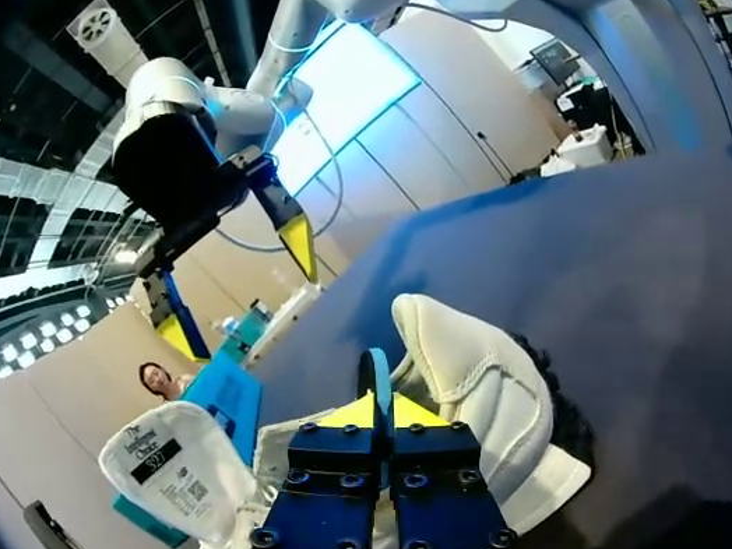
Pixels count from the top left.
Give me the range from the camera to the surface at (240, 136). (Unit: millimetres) 315 mm
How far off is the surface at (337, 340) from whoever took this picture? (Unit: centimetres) 52.3 cm
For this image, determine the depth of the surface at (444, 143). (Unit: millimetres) 2133 mm
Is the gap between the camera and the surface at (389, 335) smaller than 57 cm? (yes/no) Yes
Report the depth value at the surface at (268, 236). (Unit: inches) 85.8 in
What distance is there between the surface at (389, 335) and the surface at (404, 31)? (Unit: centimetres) 263.7 cm
